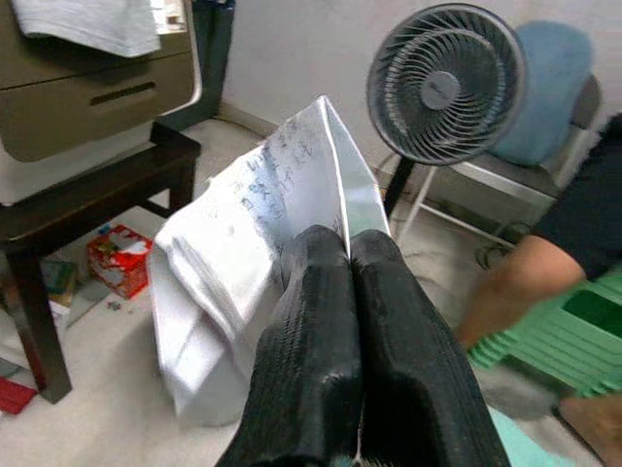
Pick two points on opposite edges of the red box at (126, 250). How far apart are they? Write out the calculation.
Real size ≈ 14.5 cm
Endpoints: (103, 281), (140, 234)
Size in the image = √((140 - 103)² + (281 - 234)²) = 60 px
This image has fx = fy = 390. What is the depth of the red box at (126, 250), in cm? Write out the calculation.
Depth = focal length × real size / size in the image = 390 × 14.5 / 60 = 94.2 cm
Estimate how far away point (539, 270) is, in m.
0.775
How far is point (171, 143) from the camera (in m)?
0.813
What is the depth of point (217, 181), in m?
0.135
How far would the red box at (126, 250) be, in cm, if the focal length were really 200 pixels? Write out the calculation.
Depth = focal length × real size / size in the image = 200 × 14.5 / 60 = 48.3 cm
